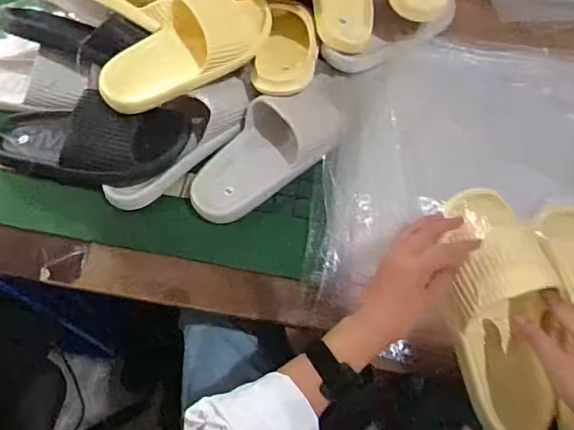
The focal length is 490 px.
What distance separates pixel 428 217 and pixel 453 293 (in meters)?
0.087

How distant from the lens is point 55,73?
0.672m

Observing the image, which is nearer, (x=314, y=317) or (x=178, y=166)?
(x=314, y=317)

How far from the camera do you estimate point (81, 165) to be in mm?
625

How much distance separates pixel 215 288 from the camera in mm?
597

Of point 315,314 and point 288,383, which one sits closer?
point 288,383

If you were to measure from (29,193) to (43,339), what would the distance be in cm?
26.2

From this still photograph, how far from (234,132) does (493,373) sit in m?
0.416

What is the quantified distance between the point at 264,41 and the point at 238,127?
119 millimetres

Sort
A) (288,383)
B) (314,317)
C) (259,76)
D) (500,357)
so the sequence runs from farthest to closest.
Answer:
1. (259,76)
2. (314,317)
3. (500,357)
4. (288,383)

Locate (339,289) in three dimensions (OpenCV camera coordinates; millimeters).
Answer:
(60, 86, 574)

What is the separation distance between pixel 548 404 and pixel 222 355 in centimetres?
36.2

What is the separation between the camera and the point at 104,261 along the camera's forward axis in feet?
1.997

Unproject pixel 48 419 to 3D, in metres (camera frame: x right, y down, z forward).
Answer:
(-0.386, 0.331, 0.774)

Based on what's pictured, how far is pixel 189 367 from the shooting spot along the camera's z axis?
25.71 inches

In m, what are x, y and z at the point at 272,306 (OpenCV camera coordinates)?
(-0.018, 0.110, 0.590)

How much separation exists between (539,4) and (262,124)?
548 millimetres

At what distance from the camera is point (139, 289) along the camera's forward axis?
601 mm

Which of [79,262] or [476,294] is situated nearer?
[476,294]

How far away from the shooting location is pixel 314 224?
0.627m

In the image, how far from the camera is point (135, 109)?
2.041 feet

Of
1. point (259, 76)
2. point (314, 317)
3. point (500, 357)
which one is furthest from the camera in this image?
point (259, 76)

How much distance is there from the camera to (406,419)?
0.670m
